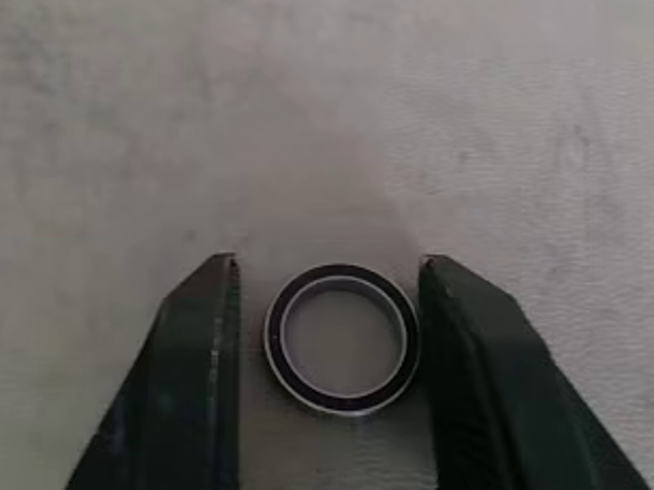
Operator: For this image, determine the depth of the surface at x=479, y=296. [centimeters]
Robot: 8.8 cm
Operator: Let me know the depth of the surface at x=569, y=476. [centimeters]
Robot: 7.1 cm
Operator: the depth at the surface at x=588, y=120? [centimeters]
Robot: 12.8 cm
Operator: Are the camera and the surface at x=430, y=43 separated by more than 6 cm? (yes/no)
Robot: yes
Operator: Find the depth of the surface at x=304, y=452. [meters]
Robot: 0.103 m
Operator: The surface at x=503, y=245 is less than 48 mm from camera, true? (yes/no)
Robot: no
